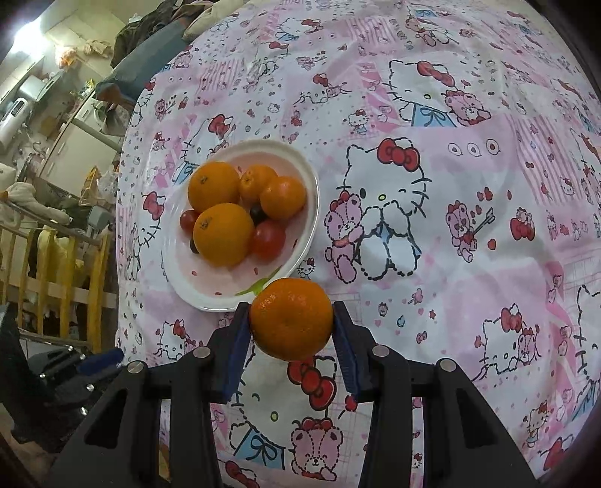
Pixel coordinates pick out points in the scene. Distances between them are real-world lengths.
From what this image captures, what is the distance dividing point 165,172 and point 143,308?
0.671 ft

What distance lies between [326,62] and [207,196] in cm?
27.1

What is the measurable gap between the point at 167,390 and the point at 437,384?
93 millimetres

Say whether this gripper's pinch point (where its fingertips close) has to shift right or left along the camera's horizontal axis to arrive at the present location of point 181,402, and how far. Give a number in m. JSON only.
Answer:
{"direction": "left", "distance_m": 0.033}

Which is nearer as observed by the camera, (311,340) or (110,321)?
(311,340)

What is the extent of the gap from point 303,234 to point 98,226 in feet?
6.28

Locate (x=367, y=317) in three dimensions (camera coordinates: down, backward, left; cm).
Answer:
(5.2, -16.8, -5.9)

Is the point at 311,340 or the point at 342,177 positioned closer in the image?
the point at 311,340

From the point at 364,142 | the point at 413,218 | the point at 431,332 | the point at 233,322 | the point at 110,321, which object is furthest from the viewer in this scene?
the point at 110,321

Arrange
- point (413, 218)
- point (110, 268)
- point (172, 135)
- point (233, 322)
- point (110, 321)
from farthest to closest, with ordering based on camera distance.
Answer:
point (110, 268) > point (110, 321) > point (172, 135) > point (413, 218) > point (233, 322)

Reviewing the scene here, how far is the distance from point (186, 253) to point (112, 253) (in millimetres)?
1377

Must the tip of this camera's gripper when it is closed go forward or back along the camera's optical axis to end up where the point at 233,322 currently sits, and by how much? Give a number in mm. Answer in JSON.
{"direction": "back", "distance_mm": 32}

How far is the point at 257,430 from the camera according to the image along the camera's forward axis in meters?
0.16

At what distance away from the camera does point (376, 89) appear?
0.708 feet

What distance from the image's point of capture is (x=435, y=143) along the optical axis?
6.61 inches

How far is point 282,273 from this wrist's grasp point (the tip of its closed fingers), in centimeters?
6.3

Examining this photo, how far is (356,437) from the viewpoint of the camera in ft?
0.41

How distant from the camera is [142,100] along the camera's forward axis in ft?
1.14

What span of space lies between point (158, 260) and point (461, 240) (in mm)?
336

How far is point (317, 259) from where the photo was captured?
19.9 centimetres

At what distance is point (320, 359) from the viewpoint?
0.572 ft

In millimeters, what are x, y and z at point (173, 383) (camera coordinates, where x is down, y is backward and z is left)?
(43, -58, 38)

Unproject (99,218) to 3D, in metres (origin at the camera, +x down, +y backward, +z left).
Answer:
(-0.249, -1.352, 1.507)

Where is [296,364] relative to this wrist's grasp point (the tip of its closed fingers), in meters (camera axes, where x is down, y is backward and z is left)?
(0.061, -0.052, -0.003)

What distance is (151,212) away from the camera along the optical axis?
11.33 inches

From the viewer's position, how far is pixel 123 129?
581mm
